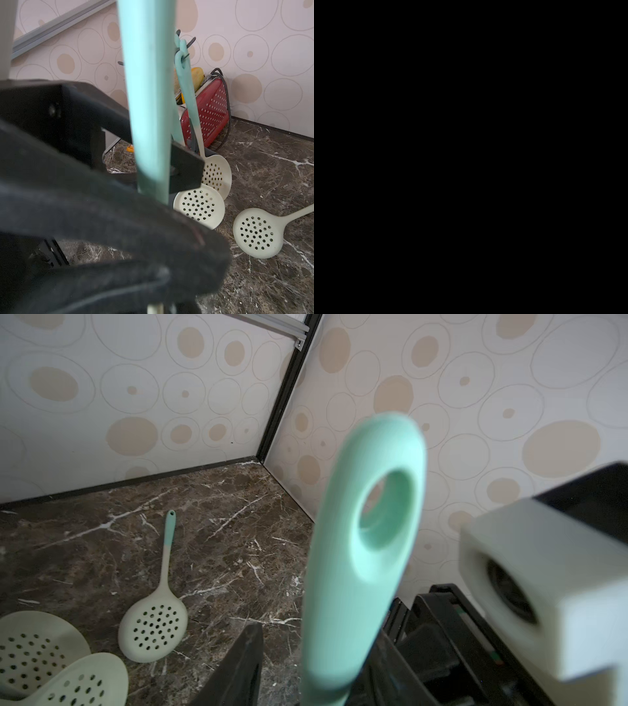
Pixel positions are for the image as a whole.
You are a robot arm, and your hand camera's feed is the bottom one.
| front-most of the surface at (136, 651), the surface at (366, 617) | The surface at (366, 617) |
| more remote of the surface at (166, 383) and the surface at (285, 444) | The surface at (285, 444) |
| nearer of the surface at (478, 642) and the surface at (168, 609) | The surface at (478, 642) |
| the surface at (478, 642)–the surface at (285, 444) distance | 820 mm |
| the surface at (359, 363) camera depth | 606 mm |
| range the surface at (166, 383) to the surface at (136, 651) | 511 mm |
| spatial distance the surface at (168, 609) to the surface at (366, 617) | 465 mm |
